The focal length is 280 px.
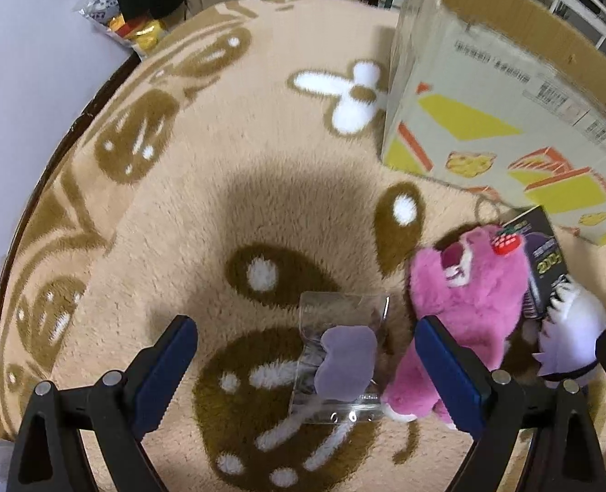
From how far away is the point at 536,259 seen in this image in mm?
130

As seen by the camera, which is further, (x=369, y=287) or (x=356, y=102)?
(x=356, y=102)

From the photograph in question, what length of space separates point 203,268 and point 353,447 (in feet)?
0.449

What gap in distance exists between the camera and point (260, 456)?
12.8 cm

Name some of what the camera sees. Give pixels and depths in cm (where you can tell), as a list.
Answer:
- clear packet [338,364]
- pink plush [462,307]: 11.8 cm

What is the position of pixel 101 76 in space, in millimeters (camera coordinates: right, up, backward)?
(-740, 609, -688)

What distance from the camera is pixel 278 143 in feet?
0.580

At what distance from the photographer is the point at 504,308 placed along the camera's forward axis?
113mm

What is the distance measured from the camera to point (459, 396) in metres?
0.068

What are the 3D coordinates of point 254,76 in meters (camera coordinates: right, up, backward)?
(-0.041, 0.140, -0.202)

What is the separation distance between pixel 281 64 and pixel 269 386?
0.240 m

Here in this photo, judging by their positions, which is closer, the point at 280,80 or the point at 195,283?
the point at 195,283

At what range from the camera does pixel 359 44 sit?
0.212 m

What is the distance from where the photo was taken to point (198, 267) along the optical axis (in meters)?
0.157

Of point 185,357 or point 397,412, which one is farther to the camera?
point 397,412

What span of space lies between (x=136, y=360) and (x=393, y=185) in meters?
0.159

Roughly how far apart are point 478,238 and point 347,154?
95mm

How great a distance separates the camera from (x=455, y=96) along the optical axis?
98mm
